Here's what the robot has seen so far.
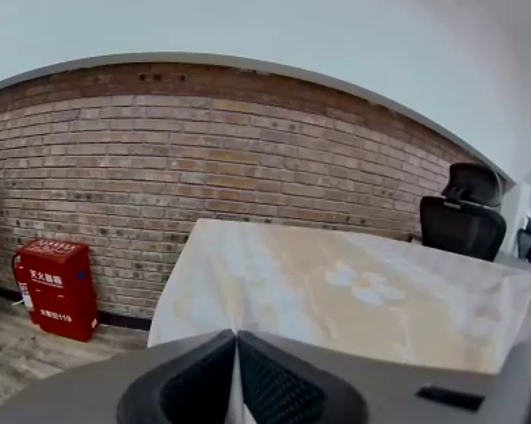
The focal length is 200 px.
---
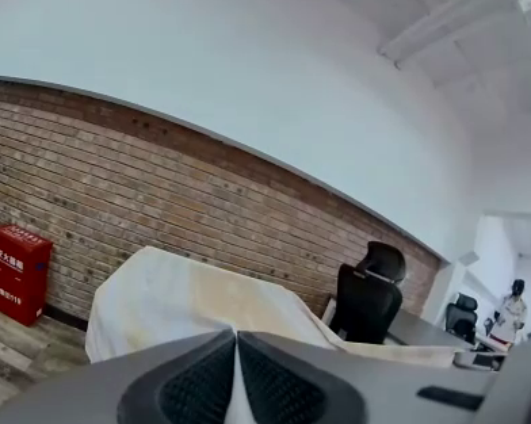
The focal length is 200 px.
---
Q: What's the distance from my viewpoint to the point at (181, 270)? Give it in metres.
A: 0.779 m.
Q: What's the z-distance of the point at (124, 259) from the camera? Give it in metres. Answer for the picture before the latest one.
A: 0.890 m.
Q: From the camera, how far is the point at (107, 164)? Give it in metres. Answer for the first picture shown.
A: 0.796 m.
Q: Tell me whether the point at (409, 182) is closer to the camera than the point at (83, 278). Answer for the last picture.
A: No.
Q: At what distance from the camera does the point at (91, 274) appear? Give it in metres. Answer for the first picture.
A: 0.856 m.
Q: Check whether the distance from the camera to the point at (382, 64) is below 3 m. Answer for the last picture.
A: Yes.
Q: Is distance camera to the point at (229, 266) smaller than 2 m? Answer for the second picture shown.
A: Yes.
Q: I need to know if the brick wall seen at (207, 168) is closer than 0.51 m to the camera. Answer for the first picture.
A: No.
